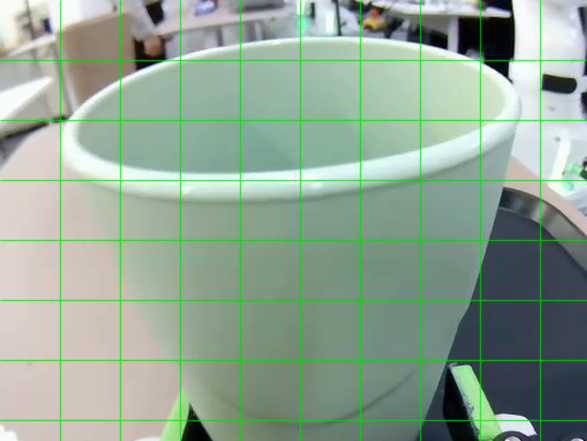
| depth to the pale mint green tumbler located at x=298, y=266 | 5.2 cm |
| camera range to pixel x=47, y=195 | 41.4 cm |
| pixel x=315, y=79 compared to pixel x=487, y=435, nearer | pixel x=487, y=435 |
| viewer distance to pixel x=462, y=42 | 229.2 cm |
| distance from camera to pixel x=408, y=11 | 176.0 cm |
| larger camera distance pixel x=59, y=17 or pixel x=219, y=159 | pixel x=59, y=17 |
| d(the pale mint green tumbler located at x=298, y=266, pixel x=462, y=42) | 266.5 cm |
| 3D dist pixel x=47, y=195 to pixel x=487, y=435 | 45.4 cm |
